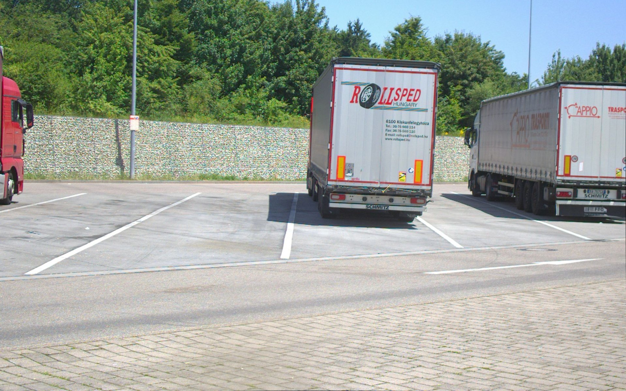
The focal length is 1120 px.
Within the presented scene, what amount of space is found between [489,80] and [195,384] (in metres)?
66.4

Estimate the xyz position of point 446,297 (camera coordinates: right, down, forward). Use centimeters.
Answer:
(157, 123, 1298)

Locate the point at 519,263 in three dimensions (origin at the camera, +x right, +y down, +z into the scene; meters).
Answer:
(3.48, 1.20, 18.65)

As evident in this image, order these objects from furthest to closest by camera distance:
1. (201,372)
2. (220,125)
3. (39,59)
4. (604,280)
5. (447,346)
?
(220,125)
(39,59)
(604,280)
(447,346)
(201,372)

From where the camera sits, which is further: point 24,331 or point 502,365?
point 24,331

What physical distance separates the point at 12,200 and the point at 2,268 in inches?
555

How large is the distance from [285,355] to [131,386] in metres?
1.51

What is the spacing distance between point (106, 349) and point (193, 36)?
48.9 m

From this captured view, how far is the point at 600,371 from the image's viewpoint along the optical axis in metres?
8.07

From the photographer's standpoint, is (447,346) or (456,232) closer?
(447,346)

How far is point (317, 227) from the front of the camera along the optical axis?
2586 cm

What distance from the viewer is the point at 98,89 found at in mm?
50323

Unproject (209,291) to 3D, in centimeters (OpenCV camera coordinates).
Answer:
(-124, 121, 1367)

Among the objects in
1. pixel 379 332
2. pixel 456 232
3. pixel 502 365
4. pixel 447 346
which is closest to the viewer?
pixel 502 365

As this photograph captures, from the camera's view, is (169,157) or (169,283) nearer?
(169,283)

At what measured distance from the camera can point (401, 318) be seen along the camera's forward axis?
1033cm

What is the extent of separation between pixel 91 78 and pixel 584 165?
1002 inches

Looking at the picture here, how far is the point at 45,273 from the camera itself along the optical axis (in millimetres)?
15762

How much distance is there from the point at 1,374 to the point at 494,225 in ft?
75.1

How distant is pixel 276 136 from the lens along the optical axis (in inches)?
2155

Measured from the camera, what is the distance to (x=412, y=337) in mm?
9375

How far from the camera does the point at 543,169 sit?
35.0 m

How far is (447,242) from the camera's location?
77.3 feet
